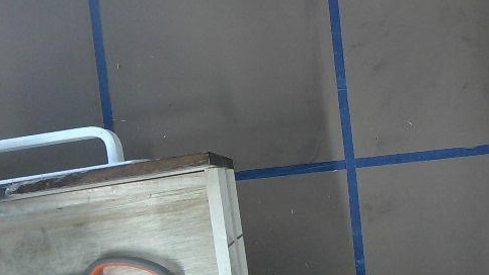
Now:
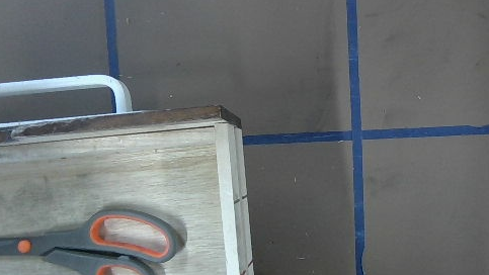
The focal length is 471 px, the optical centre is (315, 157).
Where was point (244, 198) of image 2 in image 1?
[239, 238]
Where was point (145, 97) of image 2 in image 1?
[140, 139]
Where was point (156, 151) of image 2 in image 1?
[150, 196]
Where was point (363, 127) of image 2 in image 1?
[356, 156]
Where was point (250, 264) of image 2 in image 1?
out of view
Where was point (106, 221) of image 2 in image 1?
[105, 269]
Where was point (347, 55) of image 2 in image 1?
[336, 85]
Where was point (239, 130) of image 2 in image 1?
[230, 171]
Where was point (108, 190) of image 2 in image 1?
[105, 238]
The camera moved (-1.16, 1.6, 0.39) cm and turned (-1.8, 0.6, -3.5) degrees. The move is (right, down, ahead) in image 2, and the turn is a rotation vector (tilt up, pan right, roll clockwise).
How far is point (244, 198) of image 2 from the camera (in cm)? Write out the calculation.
Same point in image 1: (239, 238)
Lens distortion: small
Without the rotation = (239, 238) rotated by (1.8, -0.6, 3.5) degrees = (230, 218)
Parallax in y = 218 - 198 = 20 px
Pixels from centre = 218 - 157 = 61 px
Depth = (focal length × move down - pixels from centre × move ahead) / parallax = (471 × 1.6 - 61 × 0.39) / 20 = (753.6 - 23.79) / 20 = 729.81 / 20 = 36.5 cm
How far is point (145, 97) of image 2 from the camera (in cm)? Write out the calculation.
Same point in image 1: (140, 139)
Lens distortion: small
Without the rotation = (140, 139) rotated by (1.8, -0.6, 3.5) degrees = (136, 113)
Parallax in y = 113 - 97 = 16 px
Pixels from centre = 113 - 157 = -44 px
Depth = (focal length × move down - pixels from centre × move ahead) / parallax = (471 × 1.6 - (-44) × 0.39) / 16 = (753.6 - (-17.16)) / 16 = 770.76 / 16 = 48.2 cm
